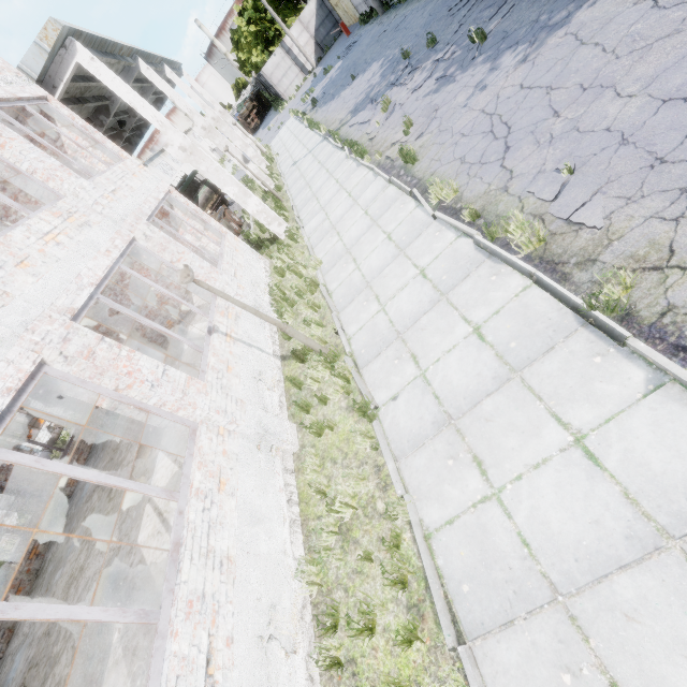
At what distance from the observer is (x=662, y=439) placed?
2.99 metres

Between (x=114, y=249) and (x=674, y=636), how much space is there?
9.19 m

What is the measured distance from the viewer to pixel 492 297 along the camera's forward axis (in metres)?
5.08

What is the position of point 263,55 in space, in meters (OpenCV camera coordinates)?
(-9.79, -35.27, 42.03)

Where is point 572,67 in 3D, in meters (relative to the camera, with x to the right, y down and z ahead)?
(4.27, -5.15, 6.40)

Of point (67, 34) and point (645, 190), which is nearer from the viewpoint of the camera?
point (645, 190)

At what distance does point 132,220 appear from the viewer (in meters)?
7.80

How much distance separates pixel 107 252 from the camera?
669cm

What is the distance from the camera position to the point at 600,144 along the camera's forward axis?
5.07 metres

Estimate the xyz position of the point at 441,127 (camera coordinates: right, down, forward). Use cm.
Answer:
(256, -563, 894)

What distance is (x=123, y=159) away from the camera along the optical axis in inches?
416

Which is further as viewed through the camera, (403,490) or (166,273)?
(166,273)

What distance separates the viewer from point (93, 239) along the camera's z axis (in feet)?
21.8

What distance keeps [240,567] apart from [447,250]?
5906mm

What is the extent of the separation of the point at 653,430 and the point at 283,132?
32.4 meters

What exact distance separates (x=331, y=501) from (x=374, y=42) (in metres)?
25.7

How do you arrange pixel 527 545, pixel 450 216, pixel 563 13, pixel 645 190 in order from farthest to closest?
pixel 563 13 > pixel 450 216 > pixel 645 190 > pixel 527 545

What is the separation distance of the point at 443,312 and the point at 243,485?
4.16 meters

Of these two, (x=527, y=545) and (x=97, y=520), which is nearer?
(x=527, y=545)

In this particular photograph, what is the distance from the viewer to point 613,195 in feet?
14.8

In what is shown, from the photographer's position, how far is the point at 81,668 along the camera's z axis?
227 inches

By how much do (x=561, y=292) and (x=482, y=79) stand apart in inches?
296

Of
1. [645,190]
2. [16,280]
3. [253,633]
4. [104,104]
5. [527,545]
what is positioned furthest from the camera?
[104,104]
